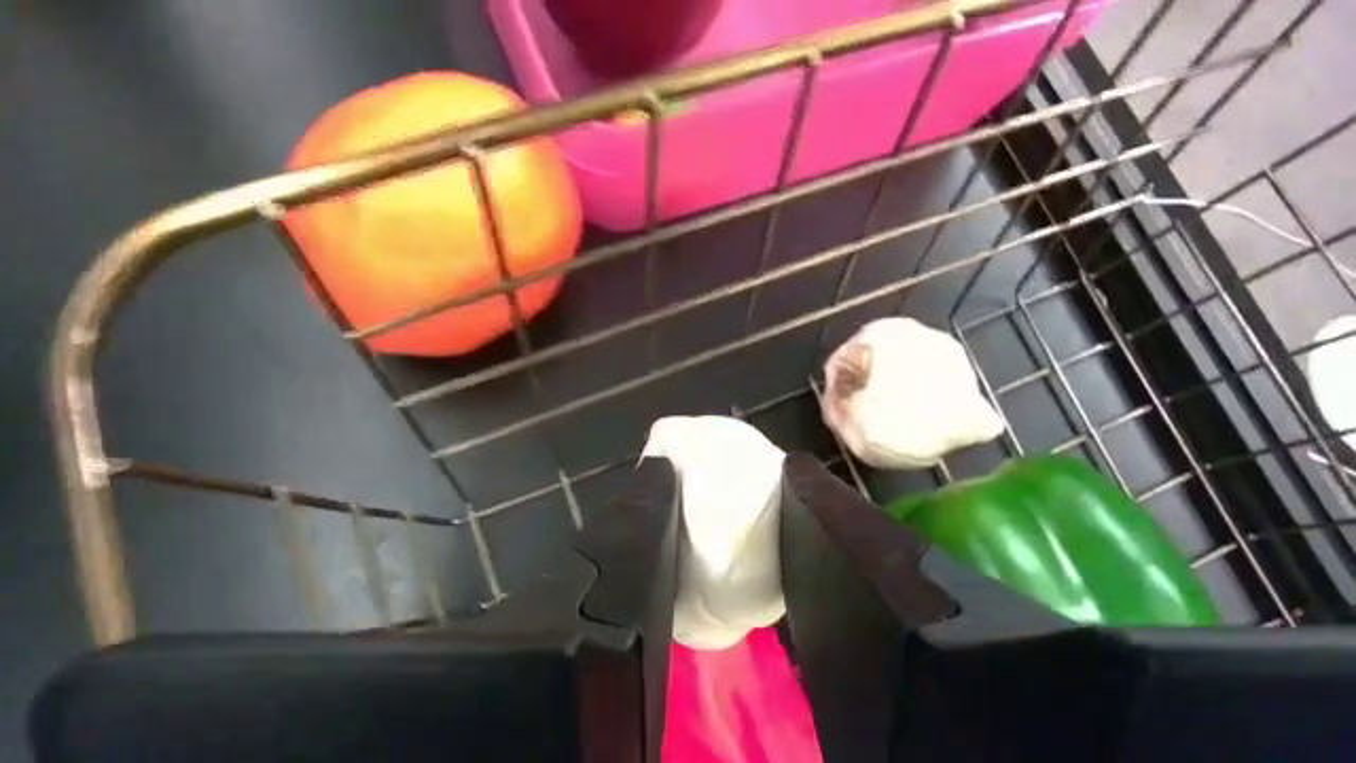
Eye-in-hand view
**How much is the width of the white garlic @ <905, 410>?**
Approximately 41 millimetres.

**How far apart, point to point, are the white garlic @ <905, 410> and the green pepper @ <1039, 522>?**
Approximately 48 millimetres.

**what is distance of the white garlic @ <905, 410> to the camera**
Approximately 190 millimetres.

